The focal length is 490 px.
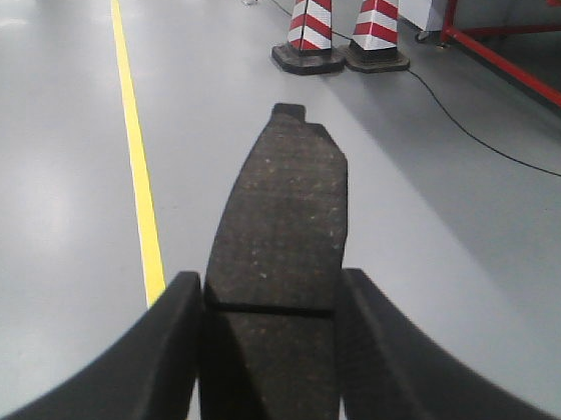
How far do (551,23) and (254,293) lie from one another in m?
3.768

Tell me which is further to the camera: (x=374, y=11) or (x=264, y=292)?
(x=374, y=11)

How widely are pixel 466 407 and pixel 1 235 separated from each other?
5.712ft

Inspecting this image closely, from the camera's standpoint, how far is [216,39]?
2.984m

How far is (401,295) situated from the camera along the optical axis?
4.872 feet

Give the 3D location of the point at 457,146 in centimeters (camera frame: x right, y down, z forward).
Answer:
(77.1, -27.9, 216.7)

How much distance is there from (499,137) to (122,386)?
240.8cm

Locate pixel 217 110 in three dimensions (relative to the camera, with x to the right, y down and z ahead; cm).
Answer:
(-29.5, -46.8, 228.7)

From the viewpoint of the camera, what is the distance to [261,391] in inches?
4.71

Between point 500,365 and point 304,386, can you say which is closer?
point 304,386

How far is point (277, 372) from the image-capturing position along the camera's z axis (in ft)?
0.392

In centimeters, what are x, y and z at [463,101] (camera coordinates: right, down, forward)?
(92.6, -55.2, 250.4)

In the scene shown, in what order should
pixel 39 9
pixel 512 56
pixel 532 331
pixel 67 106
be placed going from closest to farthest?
pixel 532 331
pixel 67 106
pixel 512 56
pixel 39 9

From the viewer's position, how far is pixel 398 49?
3.003m

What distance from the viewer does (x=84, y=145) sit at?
78.15 inches

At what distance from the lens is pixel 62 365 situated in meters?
1.228

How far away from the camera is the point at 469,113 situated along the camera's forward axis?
2409mm

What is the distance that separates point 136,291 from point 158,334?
1.392 meters

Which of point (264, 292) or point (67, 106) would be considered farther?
point (67, 106)

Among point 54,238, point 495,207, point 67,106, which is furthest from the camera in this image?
point 67,106

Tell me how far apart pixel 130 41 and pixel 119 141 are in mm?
1144

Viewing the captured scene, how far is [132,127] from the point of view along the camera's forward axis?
2.116 metres

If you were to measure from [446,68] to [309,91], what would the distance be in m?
0.884
